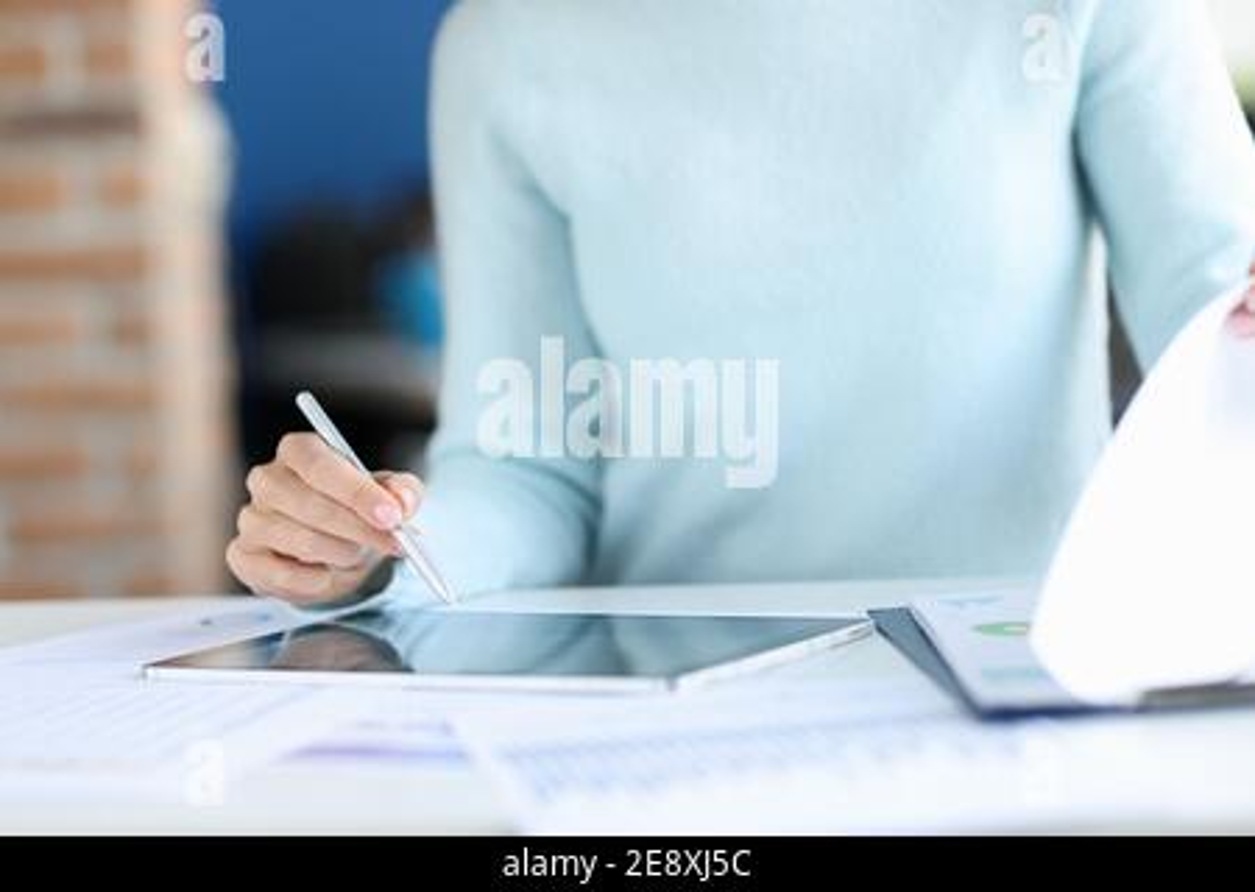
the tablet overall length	0.9 ft
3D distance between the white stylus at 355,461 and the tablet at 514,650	0.5 ft
